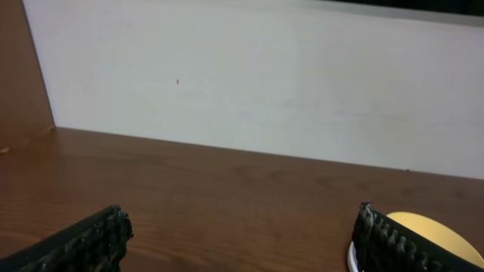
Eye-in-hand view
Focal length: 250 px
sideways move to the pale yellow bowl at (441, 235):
27.7 cm to the right.
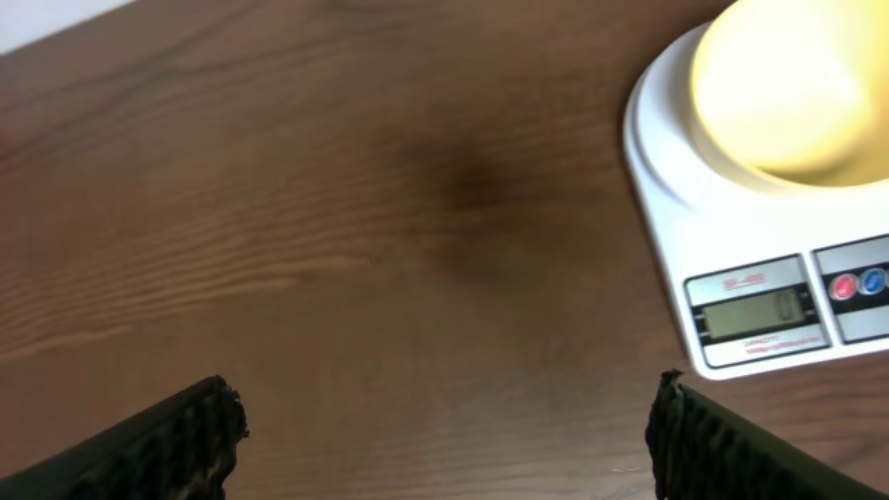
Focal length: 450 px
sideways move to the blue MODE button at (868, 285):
23.7 cm to the right.
